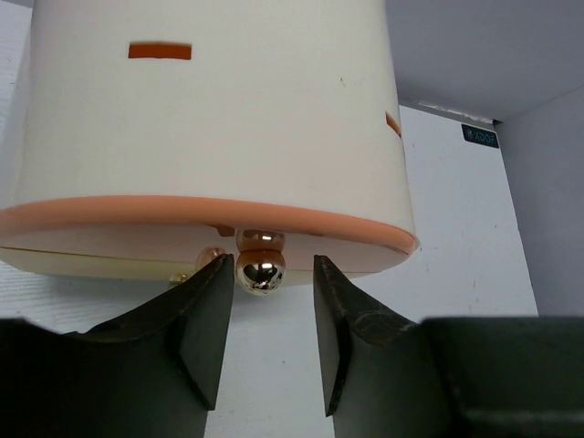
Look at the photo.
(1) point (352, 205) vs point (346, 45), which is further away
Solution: point (346, 45)
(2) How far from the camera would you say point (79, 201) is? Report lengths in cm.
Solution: approx. 11.4 centimeters
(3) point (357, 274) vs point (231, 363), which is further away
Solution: point (231, 363)
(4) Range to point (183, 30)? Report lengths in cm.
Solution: approx. 13.2 centimeters
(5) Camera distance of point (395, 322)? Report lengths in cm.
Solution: approx. 7.8 centimeters
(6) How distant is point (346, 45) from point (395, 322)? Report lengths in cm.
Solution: approx. 13.4 centimeters
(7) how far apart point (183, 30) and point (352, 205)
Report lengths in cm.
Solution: approx. 9.1 centimeters
